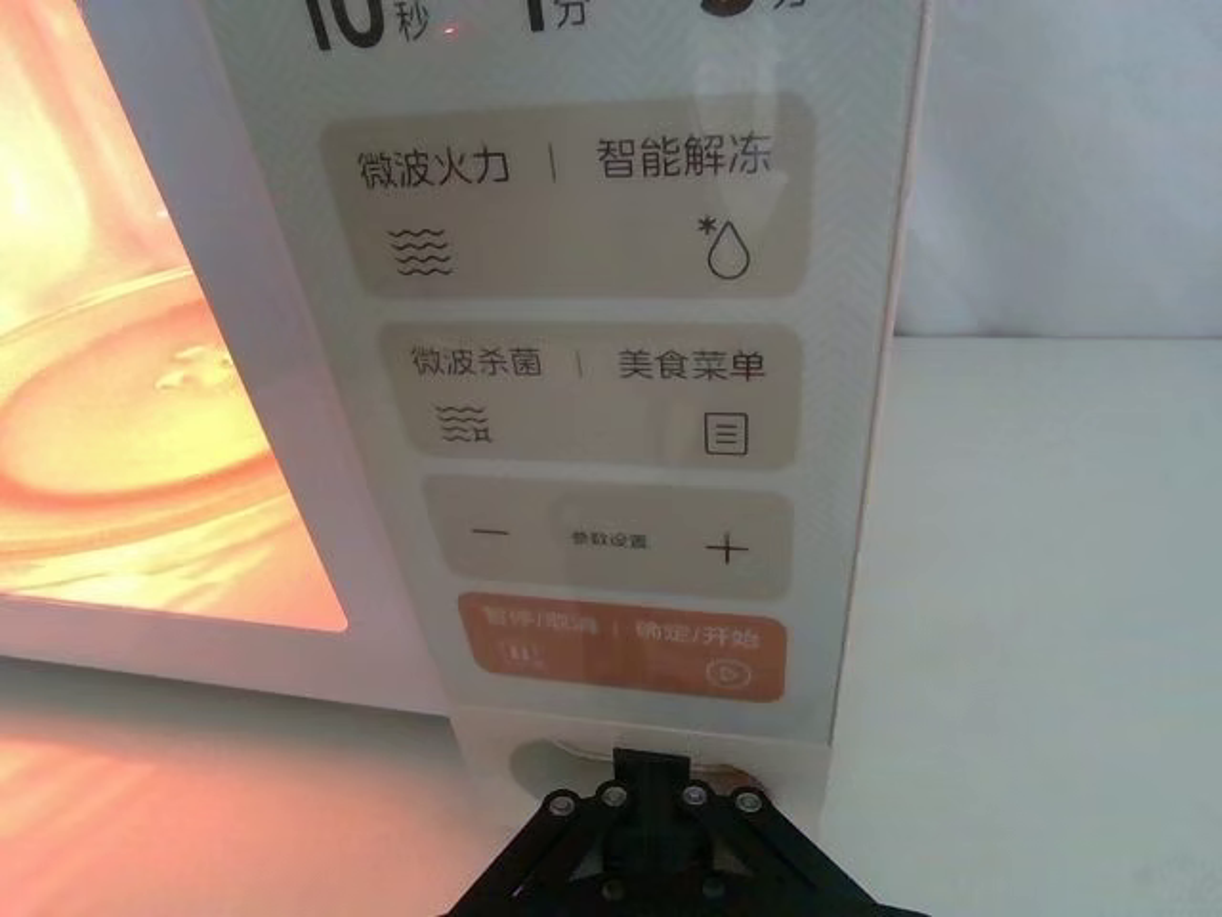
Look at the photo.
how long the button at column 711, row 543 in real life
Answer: around 58 mm
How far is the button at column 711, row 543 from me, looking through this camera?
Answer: around 116 mm
